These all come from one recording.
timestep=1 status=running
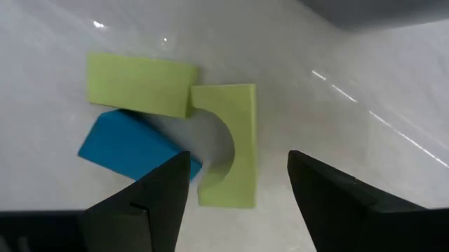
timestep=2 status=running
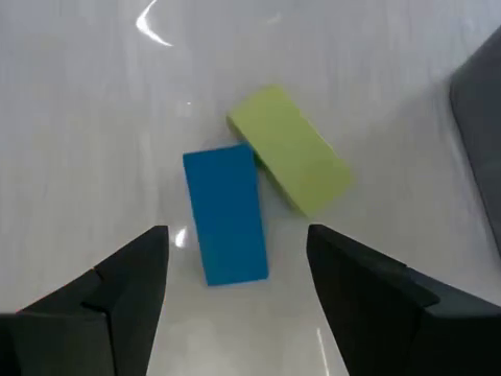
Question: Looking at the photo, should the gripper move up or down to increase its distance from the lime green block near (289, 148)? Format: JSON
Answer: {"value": "down"}

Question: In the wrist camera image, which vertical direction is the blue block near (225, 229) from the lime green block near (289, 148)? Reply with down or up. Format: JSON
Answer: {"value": "down"}

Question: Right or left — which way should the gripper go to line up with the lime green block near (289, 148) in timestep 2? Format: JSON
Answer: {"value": "right"}

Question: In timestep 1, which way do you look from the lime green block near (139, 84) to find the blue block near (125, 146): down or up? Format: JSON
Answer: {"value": "down"}

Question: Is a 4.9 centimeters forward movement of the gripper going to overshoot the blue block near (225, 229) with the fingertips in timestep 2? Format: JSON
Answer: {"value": true}

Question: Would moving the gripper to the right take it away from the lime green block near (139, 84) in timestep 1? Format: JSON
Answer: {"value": true}

